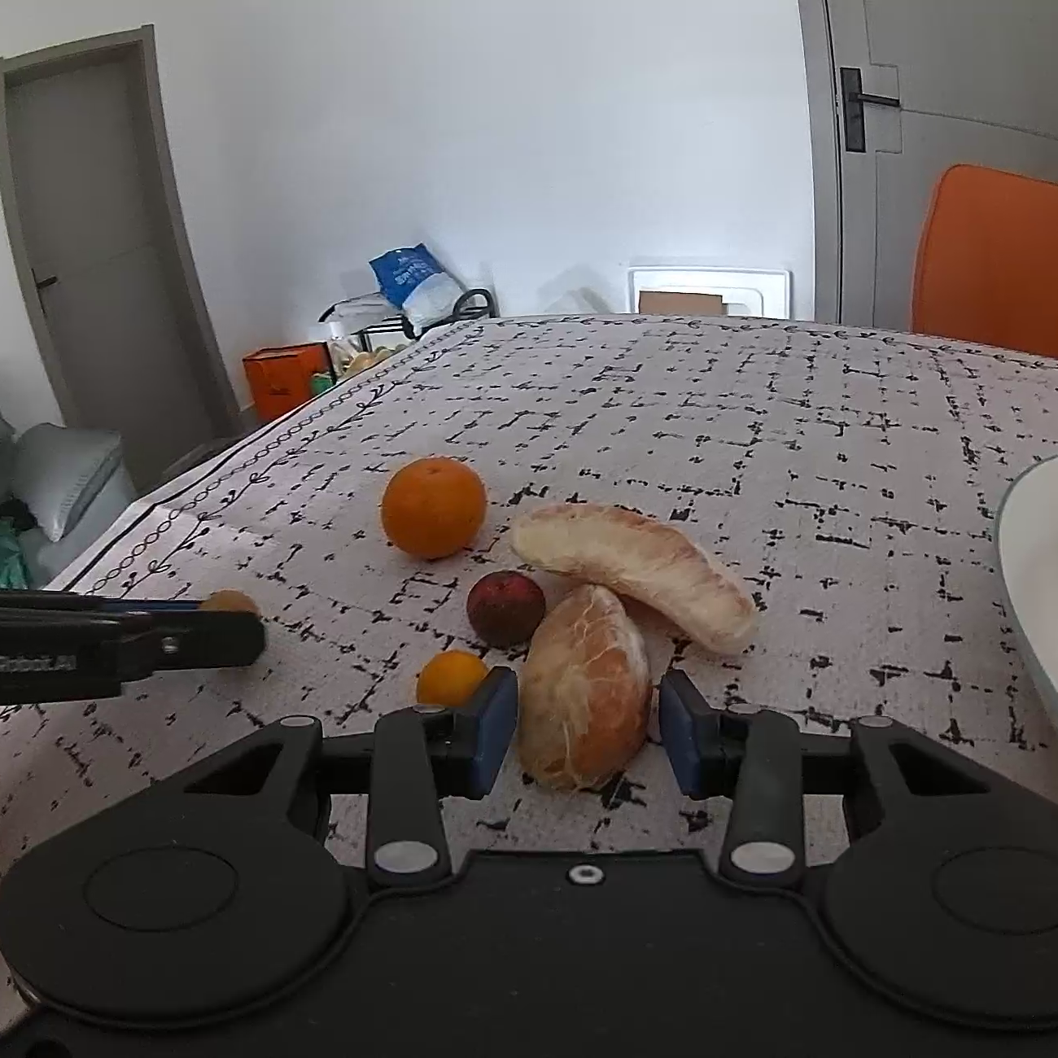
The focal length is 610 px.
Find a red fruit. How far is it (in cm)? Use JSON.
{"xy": [508, 604], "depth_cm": 19.0}
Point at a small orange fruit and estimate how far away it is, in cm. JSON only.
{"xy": [453, 674], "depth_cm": 15.5}
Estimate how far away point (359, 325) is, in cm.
186.4
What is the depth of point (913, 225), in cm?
125.2
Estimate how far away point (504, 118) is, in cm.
149.5
